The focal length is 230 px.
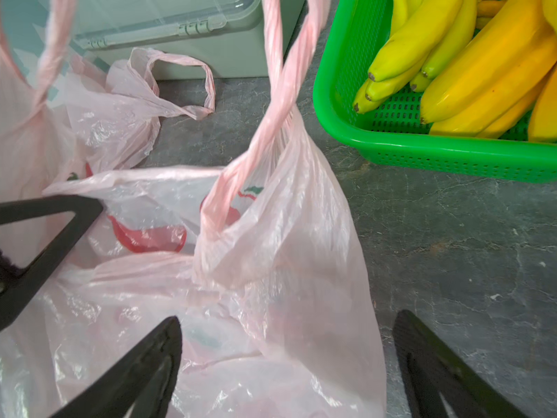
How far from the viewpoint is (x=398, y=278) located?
234 mm

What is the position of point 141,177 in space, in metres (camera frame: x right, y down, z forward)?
(-0.090, -0.020, 0.157)

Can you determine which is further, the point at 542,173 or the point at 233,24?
the point at 233,24

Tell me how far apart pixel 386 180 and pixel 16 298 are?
1.035ft

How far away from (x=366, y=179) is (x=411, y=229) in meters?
0.072

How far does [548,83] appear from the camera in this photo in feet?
0.596

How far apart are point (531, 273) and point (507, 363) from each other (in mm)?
74

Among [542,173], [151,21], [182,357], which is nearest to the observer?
[182,357]

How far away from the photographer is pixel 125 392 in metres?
0.069

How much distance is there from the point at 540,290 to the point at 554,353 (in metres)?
0.044

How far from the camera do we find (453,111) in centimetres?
19.5

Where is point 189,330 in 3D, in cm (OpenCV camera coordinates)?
(-6.1, 7.7, 16.5)

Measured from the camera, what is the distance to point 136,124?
433mm

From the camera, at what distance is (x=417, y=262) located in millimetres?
232

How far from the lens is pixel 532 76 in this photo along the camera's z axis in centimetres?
18.1

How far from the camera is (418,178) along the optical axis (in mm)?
256

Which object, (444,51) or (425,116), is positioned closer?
(425,116)

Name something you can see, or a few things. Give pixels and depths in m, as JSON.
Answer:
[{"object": "green basket", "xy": [464, 159], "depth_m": 0.171}]
